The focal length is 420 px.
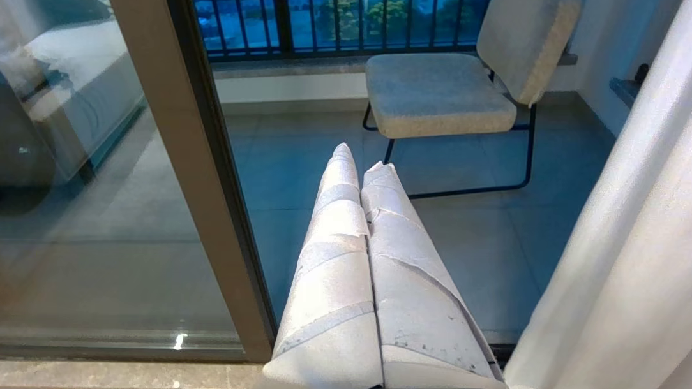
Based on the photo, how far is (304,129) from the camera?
2.00 metres

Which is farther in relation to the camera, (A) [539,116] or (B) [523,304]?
(A) [539,116]

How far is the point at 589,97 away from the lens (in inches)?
71.70

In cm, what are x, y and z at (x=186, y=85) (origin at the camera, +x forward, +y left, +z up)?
(56.3, 22.0, 15.0)

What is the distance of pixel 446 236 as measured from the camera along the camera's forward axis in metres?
1.40

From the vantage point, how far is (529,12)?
1.35m

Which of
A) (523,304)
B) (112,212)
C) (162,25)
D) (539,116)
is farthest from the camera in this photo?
(539,116)

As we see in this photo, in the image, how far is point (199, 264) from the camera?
0.87 metres

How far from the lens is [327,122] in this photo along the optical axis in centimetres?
202.7

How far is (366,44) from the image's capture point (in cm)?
212.6

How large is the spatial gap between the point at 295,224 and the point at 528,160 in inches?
33.92

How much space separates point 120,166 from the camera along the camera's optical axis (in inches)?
27.76

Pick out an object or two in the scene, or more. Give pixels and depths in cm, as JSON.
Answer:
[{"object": "stone sill", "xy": [74, 374], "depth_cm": 115.9}, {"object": "frame post", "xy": [195, 166], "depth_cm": 66.0}]

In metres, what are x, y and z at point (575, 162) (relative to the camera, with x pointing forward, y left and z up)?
(1.633, -0.882, 0.121)

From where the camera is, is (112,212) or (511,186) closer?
(112,212)

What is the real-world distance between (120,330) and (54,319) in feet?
0.62

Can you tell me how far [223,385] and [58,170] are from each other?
726 mm

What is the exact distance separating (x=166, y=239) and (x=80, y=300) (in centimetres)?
41.8
